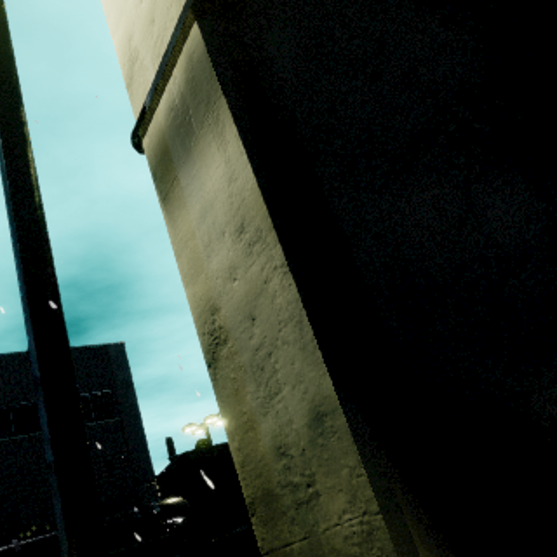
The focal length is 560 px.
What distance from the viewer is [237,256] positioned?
260 cm

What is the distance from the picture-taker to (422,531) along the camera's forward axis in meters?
1.82

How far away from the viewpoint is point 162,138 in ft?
10.7

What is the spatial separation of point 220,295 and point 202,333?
11.2 inches

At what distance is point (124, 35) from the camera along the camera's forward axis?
3732mm

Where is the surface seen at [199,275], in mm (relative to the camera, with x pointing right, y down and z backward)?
(-397, -7, -2936)

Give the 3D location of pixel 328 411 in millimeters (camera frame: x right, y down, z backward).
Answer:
(194, 505, -2075)

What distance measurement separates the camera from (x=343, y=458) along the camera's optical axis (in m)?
2.00

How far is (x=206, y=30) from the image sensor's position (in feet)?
9.35

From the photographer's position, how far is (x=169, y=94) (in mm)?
3178

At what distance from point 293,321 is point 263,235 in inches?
16.2

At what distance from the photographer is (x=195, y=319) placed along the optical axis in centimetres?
298

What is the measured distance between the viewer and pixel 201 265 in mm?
2917

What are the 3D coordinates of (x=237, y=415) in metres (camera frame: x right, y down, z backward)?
(-0.18, 0.65, -2.64)
